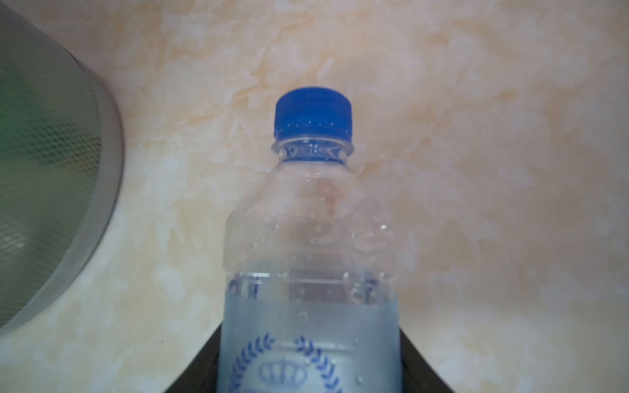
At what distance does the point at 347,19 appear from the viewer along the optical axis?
0.549 ft

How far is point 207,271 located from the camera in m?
0.142

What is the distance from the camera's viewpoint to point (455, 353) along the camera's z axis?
123mm

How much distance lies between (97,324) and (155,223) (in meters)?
0.068

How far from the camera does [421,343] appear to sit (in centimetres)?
12.5

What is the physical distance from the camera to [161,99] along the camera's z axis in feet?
0.553

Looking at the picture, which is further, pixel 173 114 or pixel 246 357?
pixel 173 114

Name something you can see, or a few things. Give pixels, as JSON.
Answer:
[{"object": "clear blue-capped bottle", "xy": [310, 258]}]

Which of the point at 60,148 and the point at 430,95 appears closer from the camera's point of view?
the point at 60,148

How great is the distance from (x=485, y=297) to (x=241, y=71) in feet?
0.692

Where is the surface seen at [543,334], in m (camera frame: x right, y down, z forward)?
(0.130, 0.076, 0.121)

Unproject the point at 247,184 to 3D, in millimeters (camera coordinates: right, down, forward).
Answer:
(-39, -1, 150)

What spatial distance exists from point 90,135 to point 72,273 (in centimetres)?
8.6

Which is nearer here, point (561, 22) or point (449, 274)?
point (449, 274)

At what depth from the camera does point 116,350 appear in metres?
0.138

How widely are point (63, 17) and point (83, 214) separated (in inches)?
7.16

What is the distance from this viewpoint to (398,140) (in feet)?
0.482

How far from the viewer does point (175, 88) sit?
0.169m
